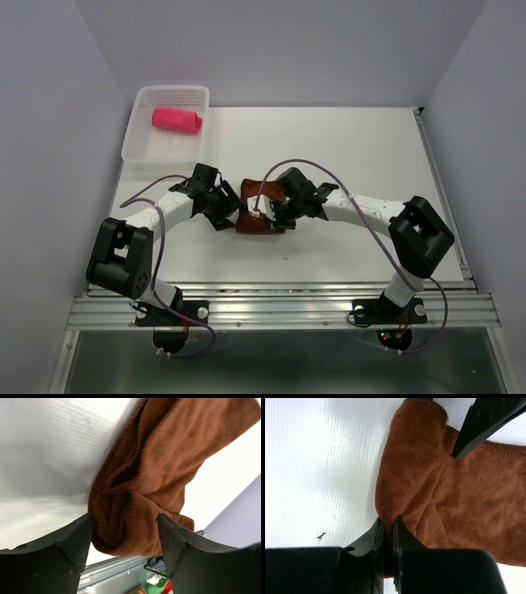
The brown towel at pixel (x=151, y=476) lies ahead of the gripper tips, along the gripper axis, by 4.3 centimeters.
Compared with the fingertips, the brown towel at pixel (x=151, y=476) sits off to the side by 2.7 centimeters right.
